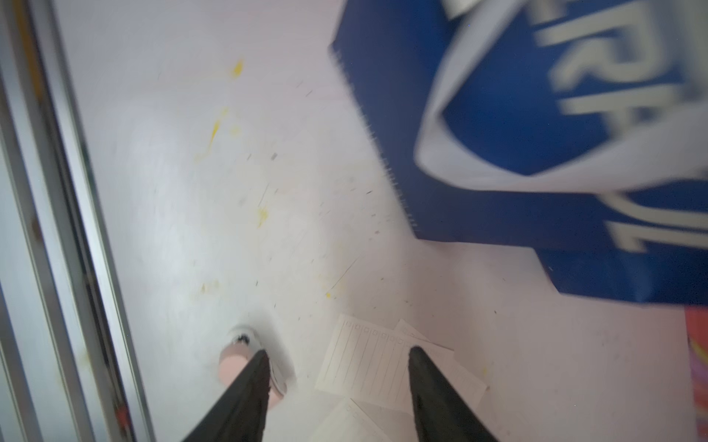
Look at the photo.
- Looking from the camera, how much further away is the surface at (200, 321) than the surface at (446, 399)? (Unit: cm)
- Depth difference is 14.6 centimetres.
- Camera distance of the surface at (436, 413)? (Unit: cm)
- Around 6.9 centimetres.
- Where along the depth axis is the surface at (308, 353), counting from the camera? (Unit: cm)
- I'd estimate 23.4 centimetres.
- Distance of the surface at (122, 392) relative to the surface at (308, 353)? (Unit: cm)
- ~15.1 centimetres
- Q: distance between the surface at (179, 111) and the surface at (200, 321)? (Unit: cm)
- They're about 16.7 centimetres apart.
